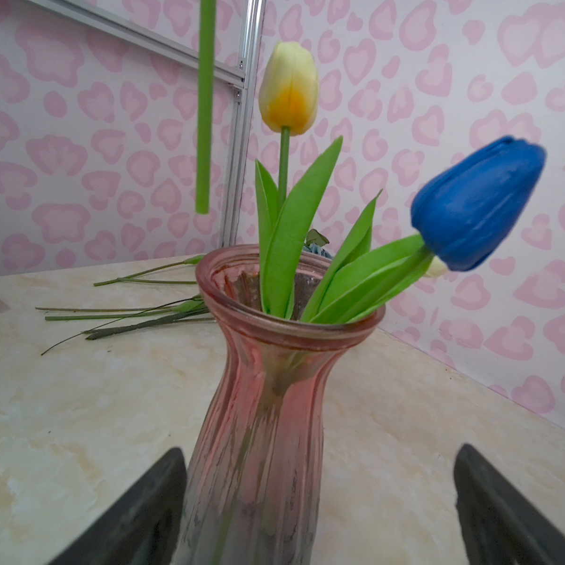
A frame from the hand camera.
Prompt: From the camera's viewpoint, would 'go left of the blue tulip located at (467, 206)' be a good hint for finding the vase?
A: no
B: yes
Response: B

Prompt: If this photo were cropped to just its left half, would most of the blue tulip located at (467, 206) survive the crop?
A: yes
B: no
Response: B

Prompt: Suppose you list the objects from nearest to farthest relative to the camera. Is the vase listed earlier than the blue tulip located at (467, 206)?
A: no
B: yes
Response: A

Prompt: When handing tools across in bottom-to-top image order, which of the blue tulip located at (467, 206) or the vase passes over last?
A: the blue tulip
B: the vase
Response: A

